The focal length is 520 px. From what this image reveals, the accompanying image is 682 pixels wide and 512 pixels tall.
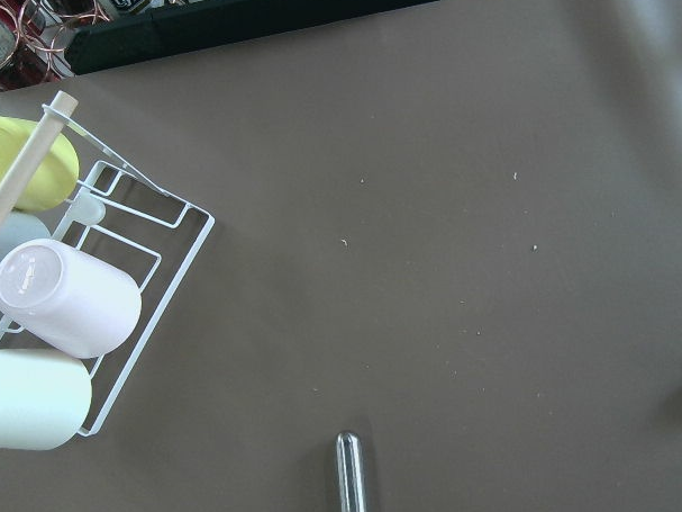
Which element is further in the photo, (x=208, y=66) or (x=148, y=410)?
(x=208, y=66)

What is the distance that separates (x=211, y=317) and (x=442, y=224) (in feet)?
0.770

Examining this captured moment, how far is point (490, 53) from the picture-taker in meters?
0.529

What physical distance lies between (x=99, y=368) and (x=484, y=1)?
0.528 m

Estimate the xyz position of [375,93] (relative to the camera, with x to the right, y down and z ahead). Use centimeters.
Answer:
(3.5, -16.3, 52.8)

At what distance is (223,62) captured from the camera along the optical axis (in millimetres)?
545

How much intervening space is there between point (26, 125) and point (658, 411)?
22.14 inches

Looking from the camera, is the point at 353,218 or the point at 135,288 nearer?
the point at 135,288

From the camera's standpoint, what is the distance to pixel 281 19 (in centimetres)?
53.3

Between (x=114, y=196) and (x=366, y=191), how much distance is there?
0.821 ft

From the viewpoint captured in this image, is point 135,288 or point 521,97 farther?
point 521,97

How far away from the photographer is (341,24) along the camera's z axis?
0.546 m

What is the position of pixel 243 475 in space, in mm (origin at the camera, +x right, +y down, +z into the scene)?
(-86, 194, 462)

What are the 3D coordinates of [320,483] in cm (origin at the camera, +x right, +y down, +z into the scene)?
(-1.8, 19.9, 45.7)

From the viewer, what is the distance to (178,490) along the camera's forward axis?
46.2cm

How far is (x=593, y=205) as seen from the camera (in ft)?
1.616

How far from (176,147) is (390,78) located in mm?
227

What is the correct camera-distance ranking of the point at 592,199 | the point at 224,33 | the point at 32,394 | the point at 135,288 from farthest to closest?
the point at 224,33
the point at 592,199
the point at 135,288
the point at 32,394

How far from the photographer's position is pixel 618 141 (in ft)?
1.653

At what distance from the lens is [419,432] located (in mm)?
461

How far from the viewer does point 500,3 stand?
54.0cm

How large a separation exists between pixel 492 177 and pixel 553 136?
73mm

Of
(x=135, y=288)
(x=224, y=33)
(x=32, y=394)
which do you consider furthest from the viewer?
(x=224, y=33)
